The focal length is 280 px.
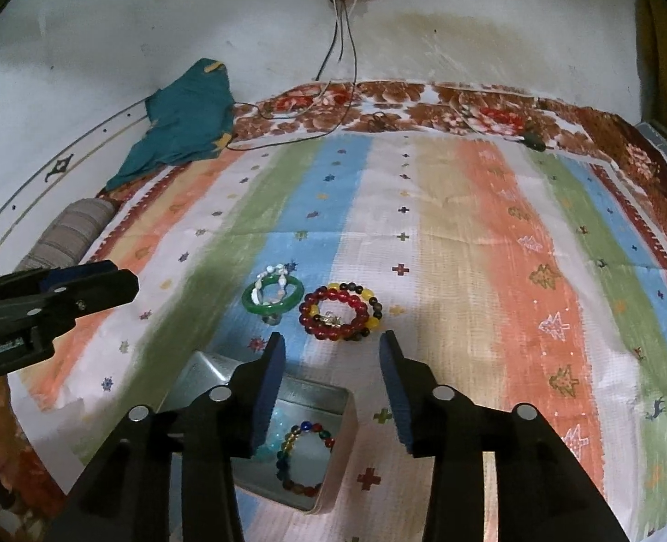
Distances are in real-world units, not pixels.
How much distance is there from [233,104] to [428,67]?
2.397 feet

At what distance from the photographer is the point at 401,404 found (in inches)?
3.16

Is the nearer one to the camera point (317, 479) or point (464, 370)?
point (317, 479)

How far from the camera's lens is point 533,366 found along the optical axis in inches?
8.56

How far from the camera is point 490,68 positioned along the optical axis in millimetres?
653

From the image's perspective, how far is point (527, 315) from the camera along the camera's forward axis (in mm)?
257

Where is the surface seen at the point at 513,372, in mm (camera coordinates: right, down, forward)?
(171, 96, 219)

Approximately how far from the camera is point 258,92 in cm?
91.9

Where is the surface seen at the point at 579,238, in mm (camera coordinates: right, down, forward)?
(390, -53, 322)

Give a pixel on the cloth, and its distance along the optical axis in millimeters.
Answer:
[476, 248], 330 millimeters

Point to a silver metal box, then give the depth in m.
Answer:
[338, 461], 0.155 m

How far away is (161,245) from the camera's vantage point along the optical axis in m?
0.444

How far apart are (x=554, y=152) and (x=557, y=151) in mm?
23

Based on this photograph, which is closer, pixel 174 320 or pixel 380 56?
pixel 174 320

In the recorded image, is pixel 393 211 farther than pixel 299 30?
No

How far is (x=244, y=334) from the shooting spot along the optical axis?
0.980 feet

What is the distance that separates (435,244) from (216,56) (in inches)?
44.02

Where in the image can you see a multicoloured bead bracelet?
(304, 461)

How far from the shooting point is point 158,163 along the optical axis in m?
0.743

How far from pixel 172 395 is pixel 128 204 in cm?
67.7
